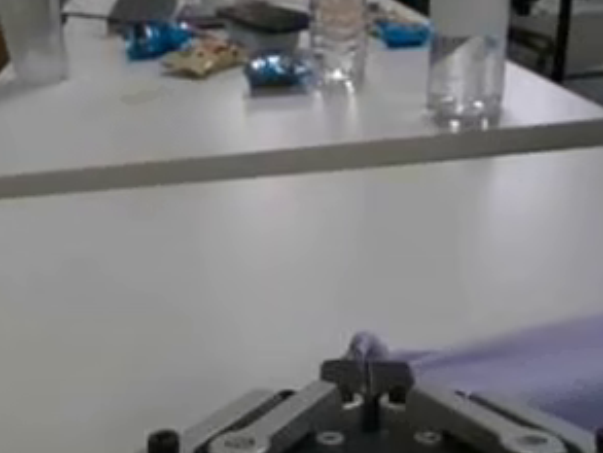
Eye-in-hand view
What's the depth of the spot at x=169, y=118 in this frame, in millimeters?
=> Approximately 629 millimeters.
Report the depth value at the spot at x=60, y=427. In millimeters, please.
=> Approximately 282 millimeters.
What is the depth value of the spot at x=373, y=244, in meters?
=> Approximately 0.403 meters.
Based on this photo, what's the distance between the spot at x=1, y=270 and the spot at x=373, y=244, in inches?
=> Approximately 8.4 inches.
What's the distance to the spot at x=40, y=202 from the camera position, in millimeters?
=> Approximately 470 millimeters.
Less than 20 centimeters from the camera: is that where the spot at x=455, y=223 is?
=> No.
